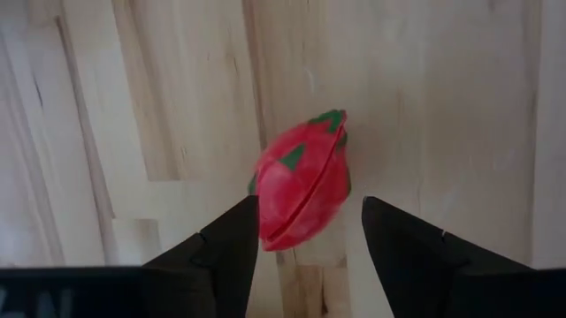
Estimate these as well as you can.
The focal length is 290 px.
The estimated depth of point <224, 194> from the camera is 189 mm.
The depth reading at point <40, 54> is 211 mm.
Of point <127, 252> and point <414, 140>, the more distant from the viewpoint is point <127, 252>.
